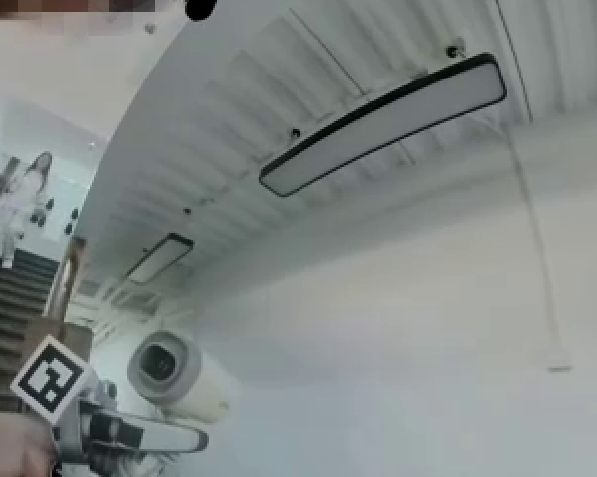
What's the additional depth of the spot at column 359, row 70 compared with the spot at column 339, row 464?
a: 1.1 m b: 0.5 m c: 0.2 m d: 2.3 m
c
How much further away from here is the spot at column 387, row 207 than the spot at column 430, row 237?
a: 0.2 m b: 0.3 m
b
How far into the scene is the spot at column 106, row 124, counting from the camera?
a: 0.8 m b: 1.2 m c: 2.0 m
c
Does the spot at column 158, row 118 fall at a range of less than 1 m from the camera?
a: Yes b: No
b
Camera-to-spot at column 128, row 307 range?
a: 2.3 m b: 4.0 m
b
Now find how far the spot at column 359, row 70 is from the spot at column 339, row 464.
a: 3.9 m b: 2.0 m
b
